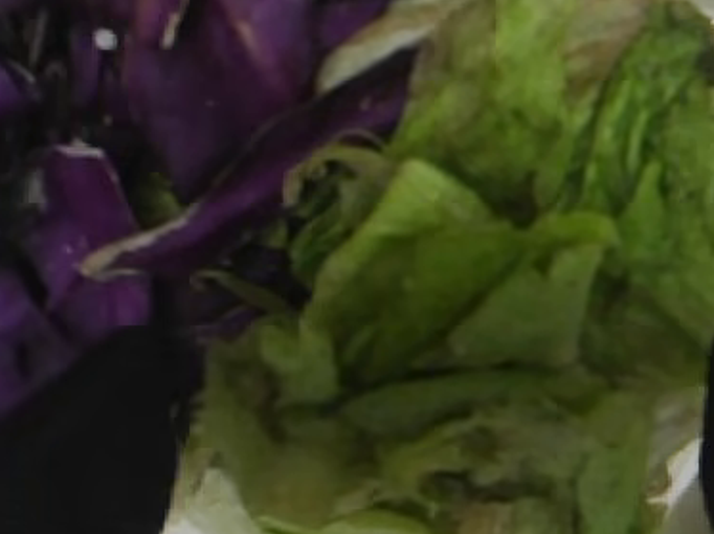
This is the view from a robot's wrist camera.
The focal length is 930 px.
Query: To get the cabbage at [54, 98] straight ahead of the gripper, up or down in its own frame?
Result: Up
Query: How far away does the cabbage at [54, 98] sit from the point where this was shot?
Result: Roughly 14.5 cm
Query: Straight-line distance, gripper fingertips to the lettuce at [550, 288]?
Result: Roughly 2.1 cm
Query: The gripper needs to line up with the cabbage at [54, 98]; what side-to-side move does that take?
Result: Left by 5.9 cm
